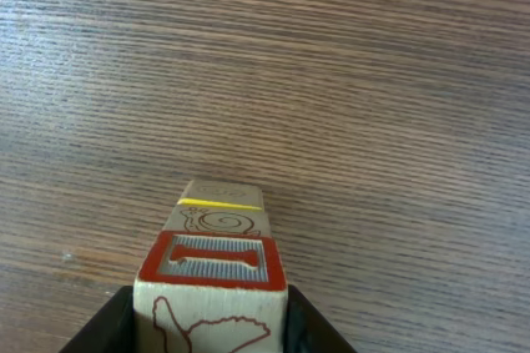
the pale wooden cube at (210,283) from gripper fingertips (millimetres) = 17
